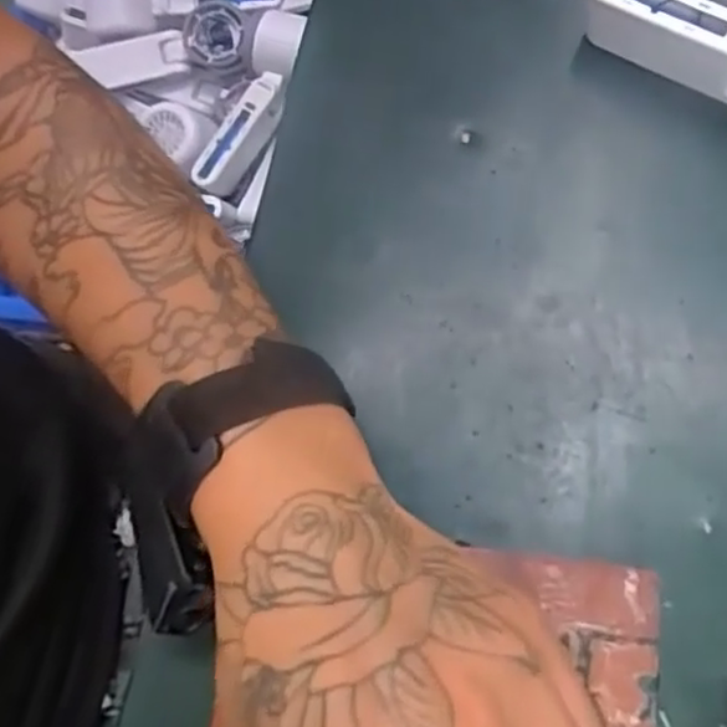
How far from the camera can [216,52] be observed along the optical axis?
67.3 centimetres

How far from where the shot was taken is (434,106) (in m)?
0.384

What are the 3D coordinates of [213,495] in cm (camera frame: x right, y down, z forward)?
(-4.5, 3.9, 27.2)

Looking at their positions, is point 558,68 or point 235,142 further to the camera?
point 235,142

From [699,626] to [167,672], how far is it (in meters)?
0.204

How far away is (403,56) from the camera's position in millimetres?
391

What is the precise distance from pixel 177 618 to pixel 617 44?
0.304 meters

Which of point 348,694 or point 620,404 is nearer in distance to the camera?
point 348,694

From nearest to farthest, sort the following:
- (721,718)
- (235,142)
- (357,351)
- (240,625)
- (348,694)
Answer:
(348,694), (240,625), (721,718), (357,351), (235,142)

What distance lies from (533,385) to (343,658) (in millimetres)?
155

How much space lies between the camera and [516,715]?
0.741 ft

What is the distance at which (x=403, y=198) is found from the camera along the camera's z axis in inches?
14.85

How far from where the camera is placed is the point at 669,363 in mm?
338

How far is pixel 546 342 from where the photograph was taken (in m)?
0.351

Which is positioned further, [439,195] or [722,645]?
[439,195]

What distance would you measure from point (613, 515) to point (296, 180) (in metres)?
0.205

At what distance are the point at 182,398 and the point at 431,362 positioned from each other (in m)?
0.119

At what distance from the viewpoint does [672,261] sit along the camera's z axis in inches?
13.51

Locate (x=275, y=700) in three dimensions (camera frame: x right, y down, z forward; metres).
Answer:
(-0.021, 0.085, 0.234)

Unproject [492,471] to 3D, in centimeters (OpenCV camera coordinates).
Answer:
(5.4, 4.4, 34.4)

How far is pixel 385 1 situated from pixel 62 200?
0.635 feet

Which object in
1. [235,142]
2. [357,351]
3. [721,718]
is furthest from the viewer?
[235,142]

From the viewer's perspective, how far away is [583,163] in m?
0.367
